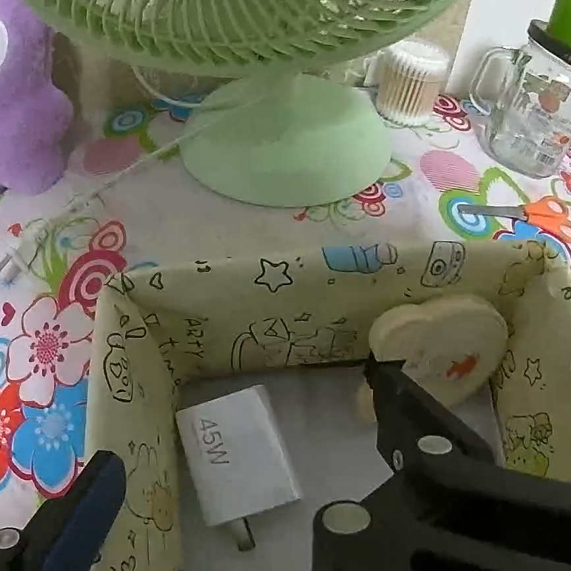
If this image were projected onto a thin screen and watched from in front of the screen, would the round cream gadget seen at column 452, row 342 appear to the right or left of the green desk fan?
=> Right.
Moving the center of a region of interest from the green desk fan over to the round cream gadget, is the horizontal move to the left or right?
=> Right.
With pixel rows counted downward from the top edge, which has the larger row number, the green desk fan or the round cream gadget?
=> The round cream gadget.
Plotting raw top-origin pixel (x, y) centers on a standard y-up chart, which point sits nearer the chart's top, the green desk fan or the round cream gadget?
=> The round cream gadget.
